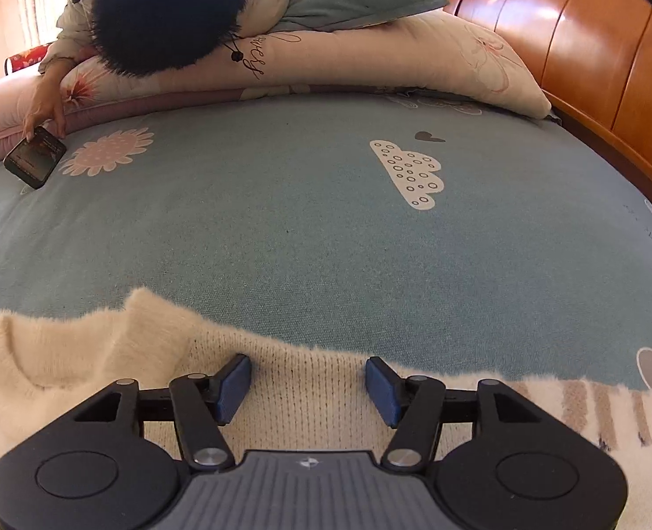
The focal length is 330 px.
Query: In terms of distance from the camera, by what margin does the surface at (112, 104) exceed the surface at (577, 253) in m?
Result: 0.192 m
Query: I wonder if the surface at (294, 11) is further away from the camera than the surface at (564, 363).
Result: yep
Query: Depth reading at the surface at (55, 288) in m?
Result: 0.190 m
Query: Looking at this photo, what's the depth of the surface at (189, 182) in m?
Result: 0.293 m
